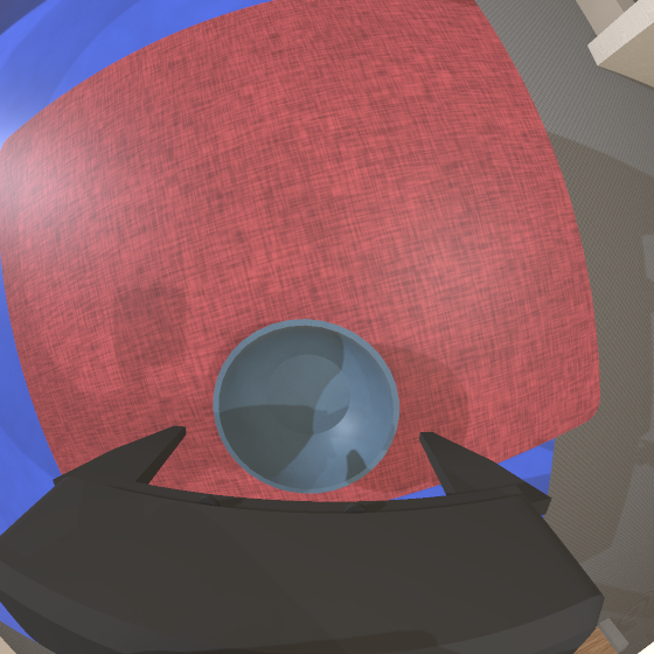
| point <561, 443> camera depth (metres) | 0.948 |
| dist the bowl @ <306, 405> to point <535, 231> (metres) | 0.181 |
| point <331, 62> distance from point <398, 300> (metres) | 0.162 |
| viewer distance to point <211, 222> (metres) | 0.184 |
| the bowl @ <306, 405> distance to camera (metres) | 0.191 |
